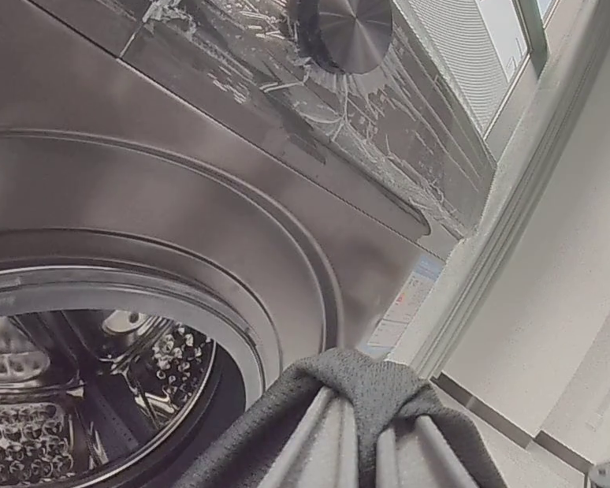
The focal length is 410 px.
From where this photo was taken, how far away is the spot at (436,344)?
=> Approximately 2.09 meters.
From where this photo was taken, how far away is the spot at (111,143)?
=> Approximately 0.17 meters.
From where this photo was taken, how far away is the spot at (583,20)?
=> Approximately 1.67 meters.
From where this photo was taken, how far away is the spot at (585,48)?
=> Approximately 1.78 meters.
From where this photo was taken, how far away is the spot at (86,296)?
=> Approximately 0.20 meters.
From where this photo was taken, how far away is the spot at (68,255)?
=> Approximately 0.18 meters.
